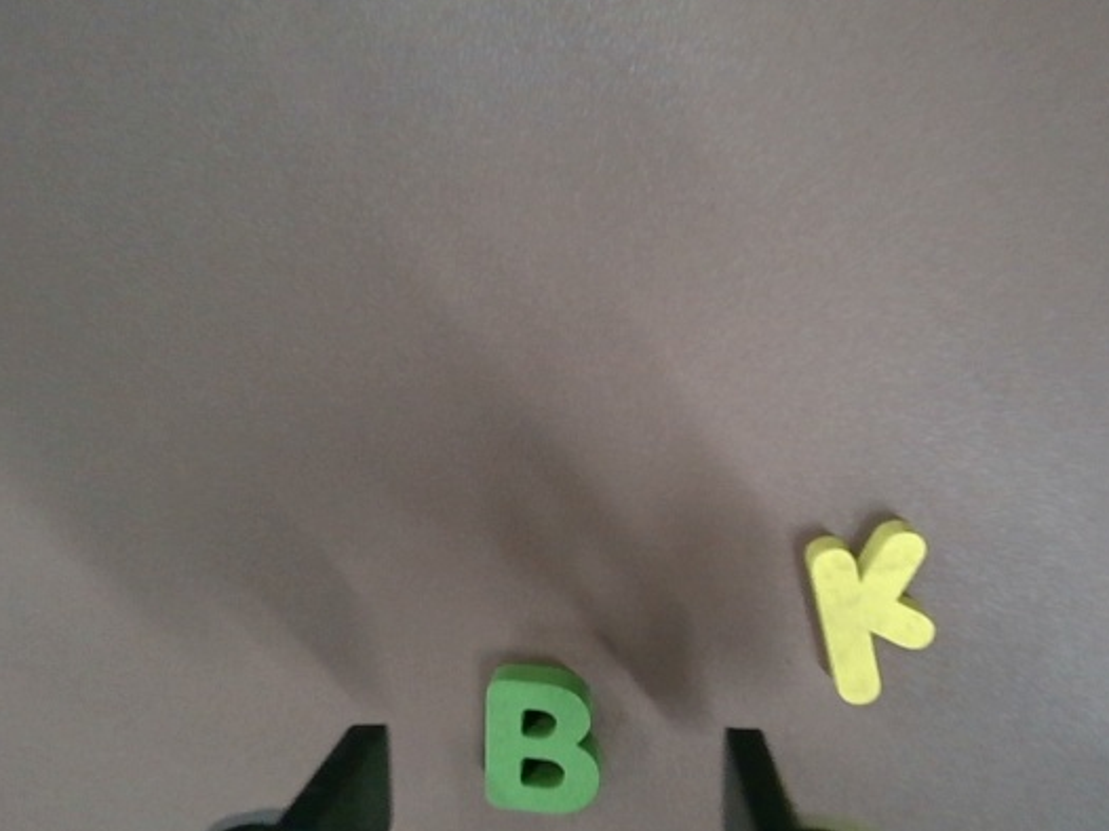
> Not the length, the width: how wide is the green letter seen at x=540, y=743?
0.9 in
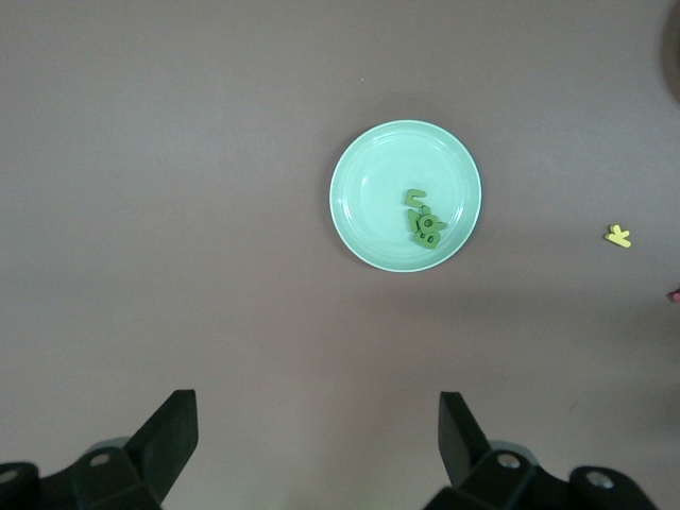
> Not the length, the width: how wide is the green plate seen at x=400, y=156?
7.8 in
